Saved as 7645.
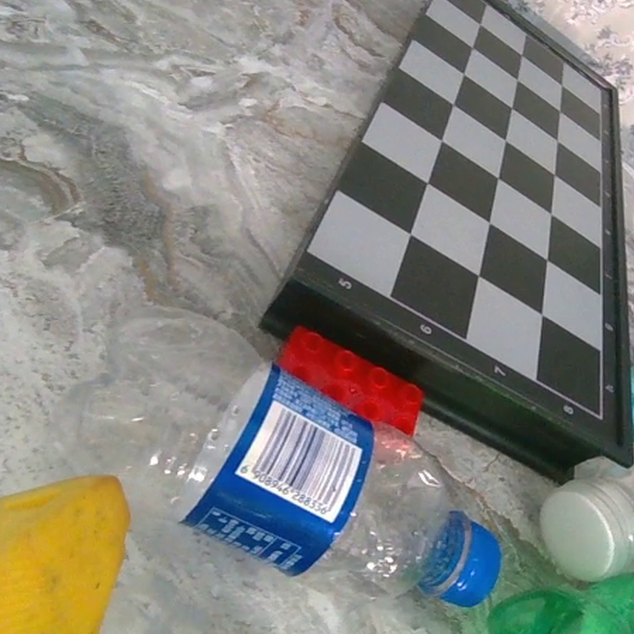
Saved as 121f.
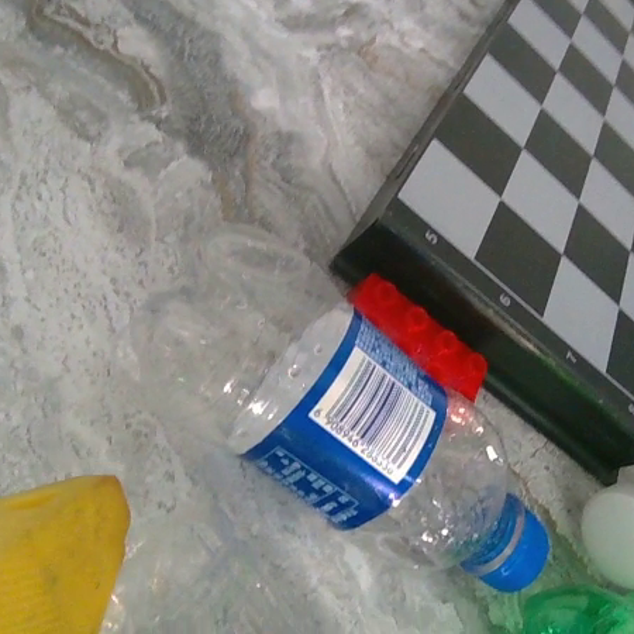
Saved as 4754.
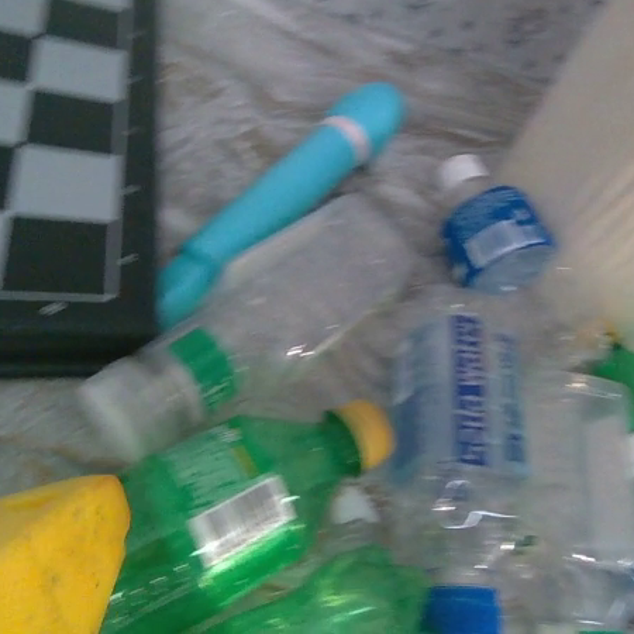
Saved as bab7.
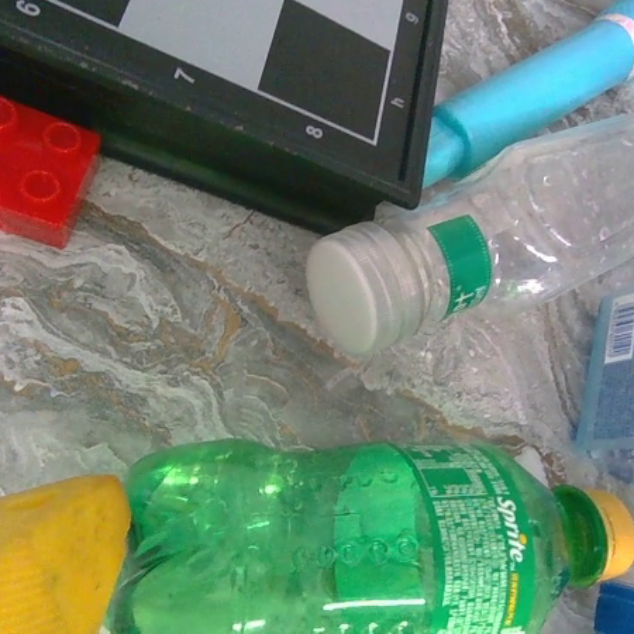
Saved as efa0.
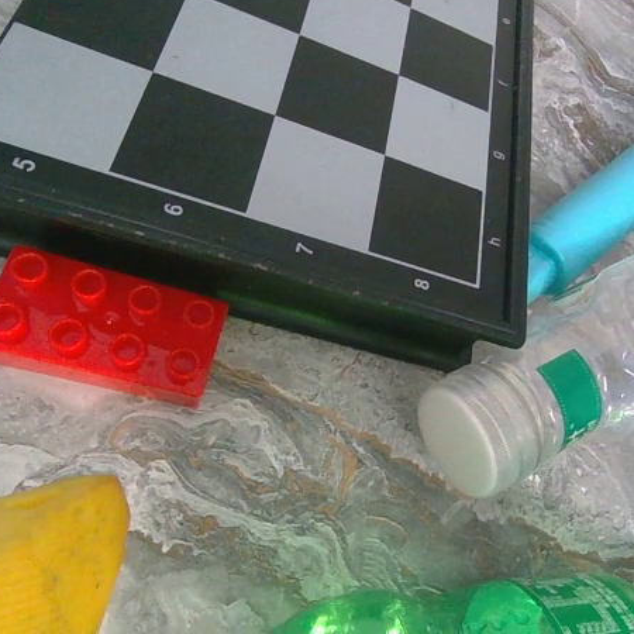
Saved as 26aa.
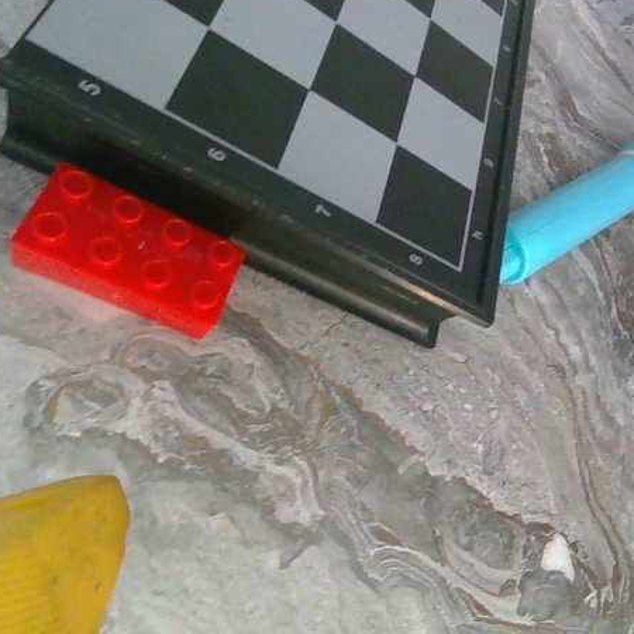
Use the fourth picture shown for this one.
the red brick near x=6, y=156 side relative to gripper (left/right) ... Left.
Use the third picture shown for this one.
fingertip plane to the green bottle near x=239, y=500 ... 2.7 inches.
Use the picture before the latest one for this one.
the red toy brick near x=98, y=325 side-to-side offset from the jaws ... Left by 3.4 inches.
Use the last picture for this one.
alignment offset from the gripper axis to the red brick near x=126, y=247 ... Left by 3.4 inches and up by 0.4 inches.
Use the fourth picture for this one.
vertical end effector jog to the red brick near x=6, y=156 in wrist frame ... Up by 1.7 inches.
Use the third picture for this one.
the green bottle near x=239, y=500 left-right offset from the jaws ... Left by 2.1 inches.
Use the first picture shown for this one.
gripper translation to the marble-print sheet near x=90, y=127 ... Left by 5.6 inches, up by 1.3 inches and forward by 7.4 inches.
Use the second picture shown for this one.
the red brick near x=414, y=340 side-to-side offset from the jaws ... Right by 0.2 inches.
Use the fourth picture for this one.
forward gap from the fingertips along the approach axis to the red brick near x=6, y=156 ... 3.1 inches.
